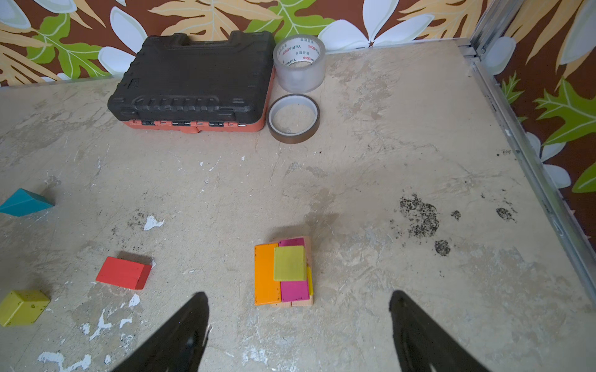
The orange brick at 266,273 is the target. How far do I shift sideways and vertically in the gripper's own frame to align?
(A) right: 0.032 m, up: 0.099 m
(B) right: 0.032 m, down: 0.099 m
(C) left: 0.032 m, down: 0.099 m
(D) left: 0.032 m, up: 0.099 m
C
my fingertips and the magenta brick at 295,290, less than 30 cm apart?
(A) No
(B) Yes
B
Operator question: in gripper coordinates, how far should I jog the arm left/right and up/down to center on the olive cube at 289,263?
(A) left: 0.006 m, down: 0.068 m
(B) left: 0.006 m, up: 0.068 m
A
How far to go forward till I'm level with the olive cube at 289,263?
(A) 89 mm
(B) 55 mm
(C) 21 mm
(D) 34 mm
A
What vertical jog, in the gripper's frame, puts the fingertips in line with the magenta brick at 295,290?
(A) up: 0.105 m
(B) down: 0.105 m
B
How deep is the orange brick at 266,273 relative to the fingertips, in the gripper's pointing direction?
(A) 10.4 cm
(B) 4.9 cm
A
